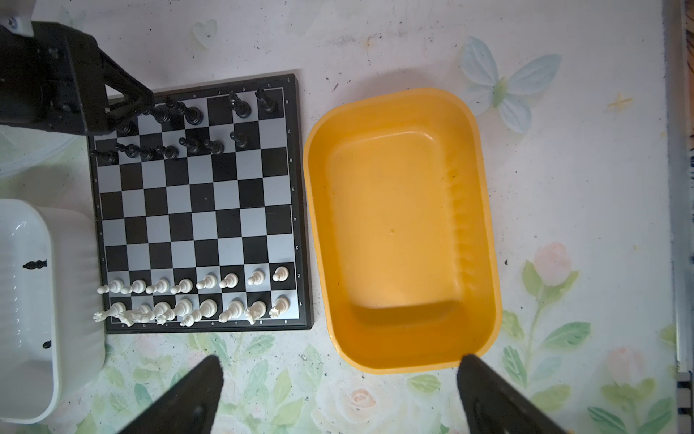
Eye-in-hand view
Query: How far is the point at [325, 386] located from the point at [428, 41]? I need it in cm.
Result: 41.1 cm.
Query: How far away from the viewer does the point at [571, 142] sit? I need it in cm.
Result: 27.1 cm.
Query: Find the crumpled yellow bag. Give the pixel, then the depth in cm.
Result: No crumpled yellow bag in view, so I can't say.
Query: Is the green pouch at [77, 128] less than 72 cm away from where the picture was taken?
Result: I can't answer that: there isn't a green pouch in the photo.
